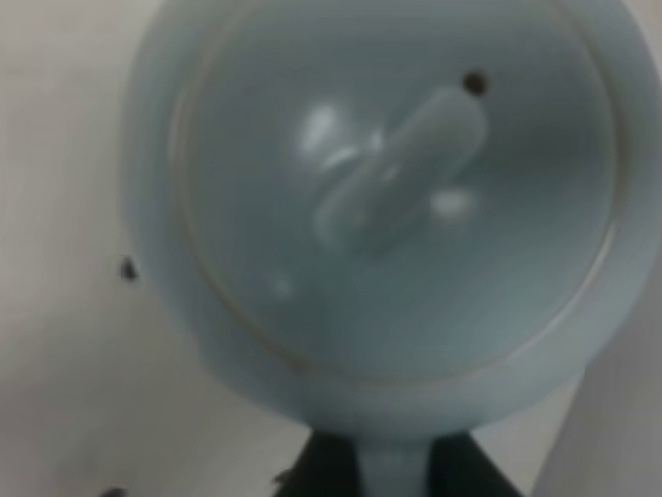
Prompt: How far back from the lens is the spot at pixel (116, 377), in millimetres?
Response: Looks like 228 millimetres.

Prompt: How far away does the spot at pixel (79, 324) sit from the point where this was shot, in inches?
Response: About 8.4 inches from the camera.

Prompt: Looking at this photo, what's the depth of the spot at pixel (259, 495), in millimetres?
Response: That's 287 millimetres.

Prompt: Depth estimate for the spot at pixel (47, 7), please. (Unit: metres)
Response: Roughly 0.178 metres from the viewpoint.

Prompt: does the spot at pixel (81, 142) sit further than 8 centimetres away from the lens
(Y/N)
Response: Y

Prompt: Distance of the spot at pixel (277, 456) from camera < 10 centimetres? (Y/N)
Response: N

